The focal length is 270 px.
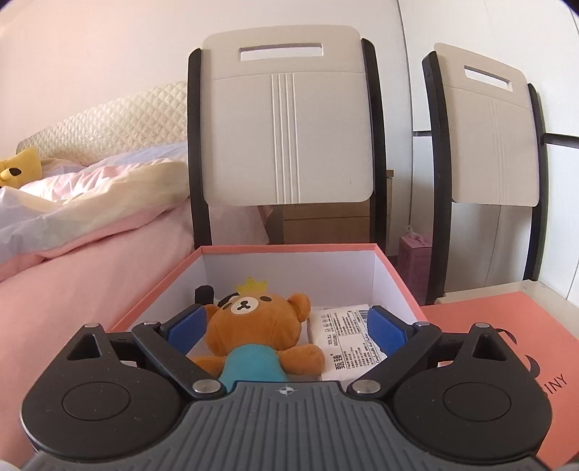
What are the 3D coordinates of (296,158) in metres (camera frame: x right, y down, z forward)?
(0.017, -0.140, 0.431)

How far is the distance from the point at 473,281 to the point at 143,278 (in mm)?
980

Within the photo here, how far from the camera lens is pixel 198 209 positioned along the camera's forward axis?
1.488 feet

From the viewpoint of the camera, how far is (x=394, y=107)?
3.843ft

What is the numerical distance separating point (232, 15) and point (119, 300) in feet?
4.786

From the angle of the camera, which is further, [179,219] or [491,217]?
[491,217]

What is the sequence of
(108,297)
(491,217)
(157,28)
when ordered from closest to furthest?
(108,297), (491,217), (157,28)

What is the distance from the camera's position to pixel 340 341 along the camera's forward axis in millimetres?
276

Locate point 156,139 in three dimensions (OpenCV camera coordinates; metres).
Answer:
(-0.620, -0.495, 1.124)

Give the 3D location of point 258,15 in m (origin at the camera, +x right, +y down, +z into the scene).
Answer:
(-0.142, -1.166, 1.016)

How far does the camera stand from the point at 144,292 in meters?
0.293

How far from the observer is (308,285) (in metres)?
0.438

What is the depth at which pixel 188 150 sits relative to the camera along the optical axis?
1.401 feet

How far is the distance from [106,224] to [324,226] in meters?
0.732

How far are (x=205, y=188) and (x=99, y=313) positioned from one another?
28.8 cm

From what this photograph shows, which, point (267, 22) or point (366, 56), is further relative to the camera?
point (267, 22)

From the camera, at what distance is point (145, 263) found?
1.070 feet

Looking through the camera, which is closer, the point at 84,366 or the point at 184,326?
the point at 84,366

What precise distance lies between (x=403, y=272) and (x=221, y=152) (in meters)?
1.033

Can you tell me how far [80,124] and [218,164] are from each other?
1.374 m

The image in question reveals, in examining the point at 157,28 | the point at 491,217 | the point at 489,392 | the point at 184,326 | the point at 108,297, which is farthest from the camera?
the point at 157,28

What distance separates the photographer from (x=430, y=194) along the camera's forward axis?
111.0 cm

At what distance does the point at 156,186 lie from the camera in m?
0.423
